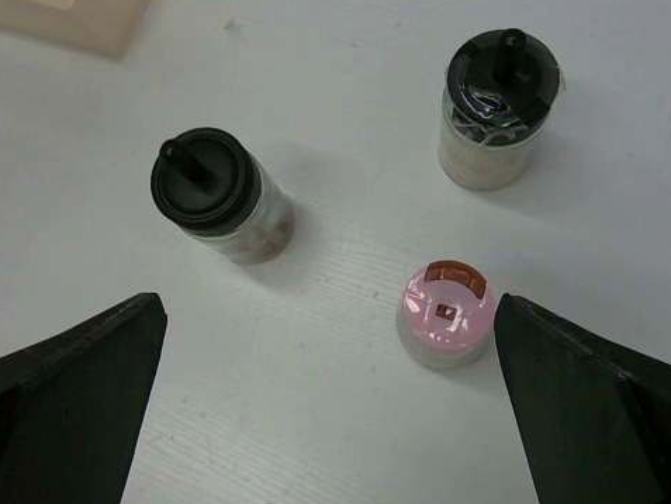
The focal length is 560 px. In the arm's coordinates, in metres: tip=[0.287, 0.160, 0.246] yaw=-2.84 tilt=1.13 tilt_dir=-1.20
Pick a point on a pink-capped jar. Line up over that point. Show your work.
Pink-capped jar: pixel (448, 306)
Going straight down, the gripper lands at: (388, 349)
Error right in the picture ~ 0.038 m
Error up in the picture ~ 0.017 m
Picture right, in the arm's axes = (cos(yaw), sin(yaw)) = (cos(-2.84), sin(-2.84)) = (-0.955, -0.297)
Picture up, in the arm's axes = (-sin(yaw), cos(yaw)) = (0.297, -0.955)
Move = error right * picture right + error up * picture up = 0.038 * (-0.955, -0.297) + 0.017 * (0.297, -0.955) = (-0.031, -0.028) m
Target = tip + move = (0.287, 0.160) + (-0.031, -0.028) = (0.256, 0.132) m
Distance to move = sqrt((-0.031)**2 + (-0.028)**2) = 0.042 m
Lined up already (within 0.02 m)? 0.042 >= 0.02, so no
